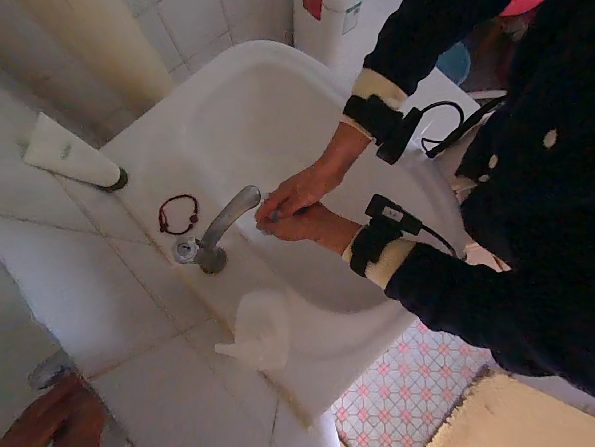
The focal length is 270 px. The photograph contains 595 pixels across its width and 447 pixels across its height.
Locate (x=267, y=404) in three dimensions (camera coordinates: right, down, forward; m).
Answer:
(-0.040, 0.244, 0.366)

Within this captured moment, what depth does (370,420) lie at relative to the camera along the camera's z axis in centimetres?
107.5

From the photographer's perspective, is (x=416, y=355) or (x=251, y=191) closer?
(x=251, y=191)

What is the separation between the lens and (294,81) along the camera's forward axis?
19.28 inches

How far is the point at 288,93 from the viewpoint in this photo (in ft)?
1.63

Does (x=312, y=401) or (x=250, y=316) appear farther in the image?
(x=250, y=316)

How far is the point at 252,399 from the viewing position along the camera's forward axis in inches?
14.41

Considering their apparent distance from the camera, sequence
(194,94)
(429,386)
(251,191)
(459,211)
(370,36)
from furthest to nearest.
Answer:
(429,386) → (370,36) → (194,94) → (459,211) → (251,191)

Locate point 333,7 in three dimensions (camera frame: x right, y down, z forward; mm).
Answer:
(83, -496, 623)

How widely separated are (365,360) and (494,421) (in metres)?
0.80

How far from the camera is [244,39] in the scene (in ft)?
2.44

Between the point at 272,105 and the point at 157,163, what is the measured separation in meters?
0.24

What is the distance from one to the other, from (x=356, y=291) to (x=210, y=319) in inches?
9.14

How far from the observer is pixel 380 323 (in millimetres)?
414

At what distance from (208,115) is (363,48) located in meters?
0.46

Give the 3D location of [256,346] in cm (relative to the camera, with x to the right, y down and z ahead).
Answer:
(-6.2, 18.6, 41.0)

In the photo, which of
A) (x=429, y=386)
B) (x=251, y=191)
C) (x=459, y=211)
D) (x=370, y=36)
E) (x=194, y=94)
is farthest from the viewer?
(x=429, y=386)

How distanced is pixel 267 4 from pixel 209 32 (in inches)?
6.77

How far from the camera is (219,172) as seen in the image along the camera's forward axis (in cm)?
54.2

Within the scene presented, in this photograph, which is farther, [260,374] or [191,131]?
[191,131]

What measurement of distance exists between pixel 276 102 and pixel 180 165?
0.22 m

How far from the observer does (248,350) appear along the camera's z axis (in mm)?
402

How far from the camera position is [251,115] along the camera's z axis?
20.33 inches
